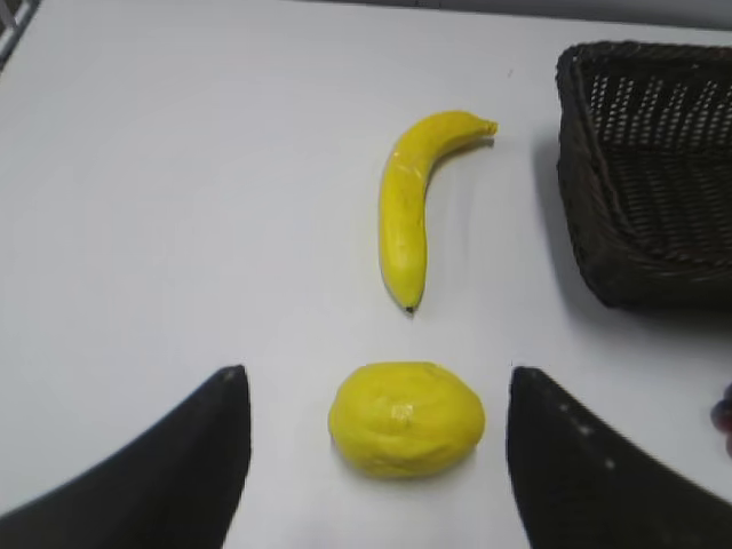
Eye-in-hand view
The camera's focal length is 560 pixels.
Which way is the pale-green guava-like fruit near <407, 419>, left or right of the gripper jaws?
Should be right.
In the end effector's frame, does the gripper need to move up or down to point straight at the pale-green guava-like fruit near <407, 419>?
Move down.
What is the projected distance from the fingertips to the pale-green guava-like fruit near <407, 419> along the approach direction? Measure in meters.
Still 0.133 meters.
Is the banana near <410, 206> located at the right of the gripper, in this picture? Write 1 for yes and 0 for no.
1
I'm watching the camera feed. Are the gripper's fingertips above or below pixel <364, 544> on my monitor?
In the image, the gripper's fingertips are above pixel <364, 544>.
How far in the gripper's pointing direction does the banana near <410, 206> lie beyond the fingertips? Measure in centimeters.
Something like 27.1 centimeters.
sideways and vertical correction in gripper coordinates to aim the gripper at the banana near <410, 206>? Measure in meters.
Move the gripper 0.024 meters to the right and 0.028 meters down.
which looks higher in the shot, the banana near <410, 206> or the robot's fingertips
The banana near <410, 206> is higher in the shot.
